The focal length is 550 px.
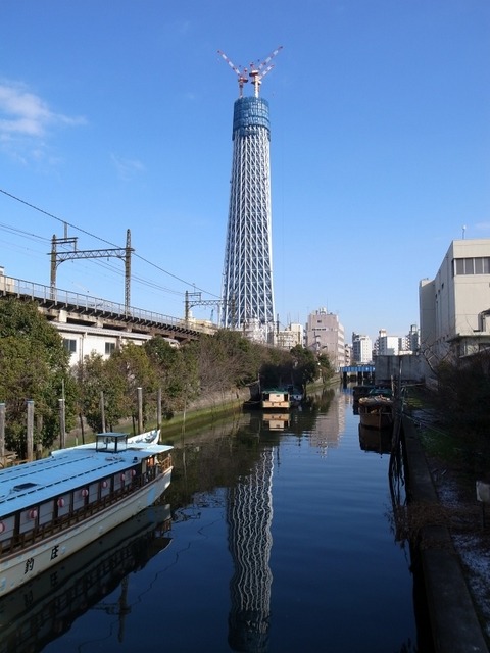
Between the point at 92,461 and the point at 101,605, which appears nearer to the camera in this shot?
the point at 101,605

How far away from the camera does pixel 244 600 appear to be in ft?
39.6

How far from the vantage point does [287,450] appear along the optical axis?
32344mm

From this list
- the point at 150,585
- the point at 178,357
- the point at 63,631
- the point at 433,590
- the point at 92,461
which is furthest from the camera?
the point at 178,357

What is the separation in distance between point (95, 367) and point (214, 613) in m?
21.7

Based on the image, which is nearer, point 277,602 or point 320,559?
point 277,602

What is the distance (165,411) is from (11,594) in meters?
28.1

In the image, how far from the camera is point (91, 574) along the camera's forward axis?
1385 cm

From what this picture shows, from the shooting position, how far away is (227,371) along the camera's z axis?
57969 mm

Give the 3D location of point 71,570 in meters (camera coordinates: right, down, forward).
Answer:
(-4.39, 6.21, 13.95)

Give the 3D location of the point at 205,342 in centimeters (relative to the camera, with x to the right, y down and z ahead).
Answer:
(-415, 167, 5797)

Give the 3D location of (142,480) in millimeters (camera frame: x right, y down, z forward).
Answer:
(-3536, 5295, 18938)

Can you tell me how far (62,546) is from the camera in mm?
14055

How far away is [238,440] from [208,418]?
39.5 ft

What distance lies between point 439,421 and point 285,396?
33.9 m

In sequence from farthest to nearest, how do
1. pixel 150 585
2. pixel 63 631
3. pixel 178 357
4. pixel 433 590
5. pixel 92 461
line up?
pixel 178 357 > pixel 92 461 > pixel 150 585 > pixel 63 631 > pixel 433 590

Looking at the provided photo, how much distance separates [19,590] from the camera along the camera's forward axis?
41.2ft

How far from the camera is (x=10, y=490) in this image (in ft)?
45.1

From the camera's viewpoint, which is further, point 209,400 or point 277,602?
point 209,400

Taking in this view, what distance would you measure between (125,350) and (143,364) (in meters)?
1.66

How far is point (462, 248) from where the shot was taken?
5244 cm

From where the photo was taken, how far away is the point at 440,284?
2530 inches

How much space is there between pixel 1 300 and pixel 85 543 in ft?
48.8
